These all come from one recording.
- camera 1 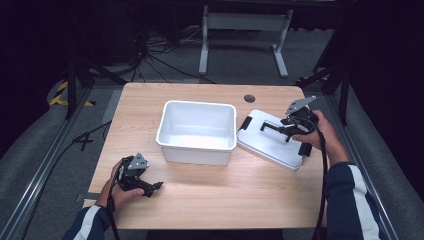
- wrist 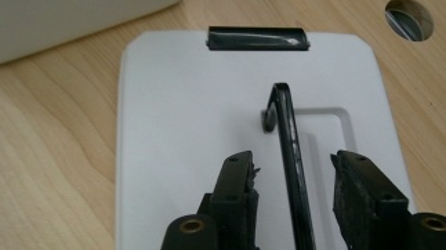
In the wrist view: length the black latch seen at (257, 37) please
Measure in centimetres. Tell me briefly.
Around 6.9 centimetres long.
